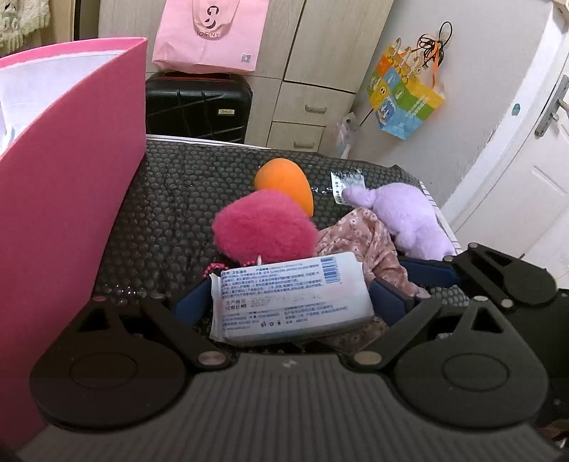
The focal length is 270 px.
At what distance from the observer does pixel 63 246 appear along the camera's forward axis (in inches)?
3.65

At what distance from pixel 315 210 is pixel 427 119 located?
26.56 inches

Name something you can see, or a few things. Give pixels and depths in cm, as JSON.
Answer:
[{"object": "purple plush toy", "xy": [409, 220], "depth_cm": 20.5}, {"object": "black suitcase", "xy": [196, 107], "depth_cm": 68.0}, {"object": "orange sponge", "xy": [285, 188], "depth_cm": 19.0}, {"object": "large pink box", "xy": [60, 213], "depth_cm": 8.8}, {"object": "pink bag", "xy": [210, 36], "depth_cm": 61.1}, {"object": "pink fluffy puff", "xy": [265, 229], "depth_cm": 15.7}]

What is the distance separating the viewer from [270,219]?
16.1 centimetres

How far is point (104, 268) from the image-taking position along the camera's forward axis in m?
0.14

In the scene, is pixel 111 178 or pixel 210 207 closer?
pixel 111 178

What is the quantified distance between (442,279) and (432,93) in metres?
0.66

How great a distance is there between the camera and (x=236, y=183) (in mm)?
228

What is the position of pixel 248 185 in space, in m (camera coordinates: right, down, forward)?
(-0.035, -0.030, 0.230)

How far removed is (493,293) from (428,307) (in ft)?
0.23

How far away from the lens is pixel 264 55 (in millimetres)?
821

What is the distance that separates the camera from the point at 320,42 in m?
0.83

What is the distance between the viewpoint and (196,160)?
23.6 cm

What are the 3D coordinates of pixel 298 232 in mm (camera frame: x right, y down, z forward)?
(6, 8, 162)

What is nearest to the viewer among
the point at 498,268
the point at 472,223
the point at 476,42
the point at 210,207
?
the point at 498,268

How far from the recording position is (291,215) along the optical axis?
0.543ft

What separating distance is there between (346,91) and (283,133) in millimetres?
332
